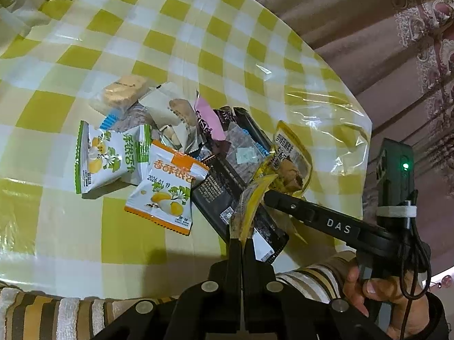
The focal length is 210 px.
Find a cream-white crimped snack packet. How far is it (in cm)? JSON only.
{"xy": [159, 199], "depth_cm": 16.7}
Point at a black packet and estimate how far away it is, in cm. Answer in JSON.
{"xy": [217, 196], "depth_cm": 20.6}
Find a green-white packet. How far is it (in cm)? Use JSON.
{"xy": [106, 156], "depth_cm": 14.5}
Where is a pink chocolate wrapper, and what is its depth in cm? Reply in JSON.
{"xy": [209, 122], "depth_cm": 22.5}
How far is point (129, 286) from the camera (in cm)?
13.4
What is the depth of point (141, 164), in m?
0.17
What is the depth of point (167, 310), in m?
0.07
